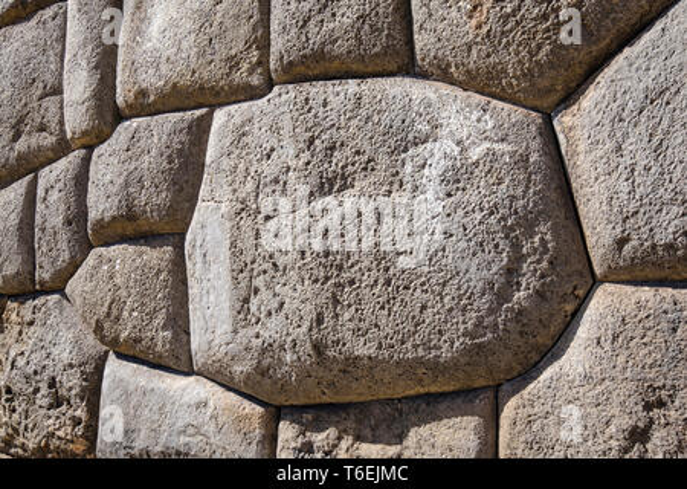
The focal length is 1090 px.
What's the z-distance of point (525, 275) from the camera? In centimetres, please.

372.3 centimetres.

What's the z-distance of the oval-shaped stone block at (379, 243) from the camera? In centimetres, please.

393.1 centimetres.

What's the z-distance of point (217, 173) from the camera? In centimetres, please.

436.6 centimetres.

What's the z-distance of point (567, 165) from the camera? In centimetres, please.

378.0 centimetres.

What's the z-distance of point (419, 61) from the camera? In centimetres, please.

402.6 centimetres.

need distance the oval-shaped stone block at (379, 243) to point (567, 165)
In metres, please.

0.716 metres.

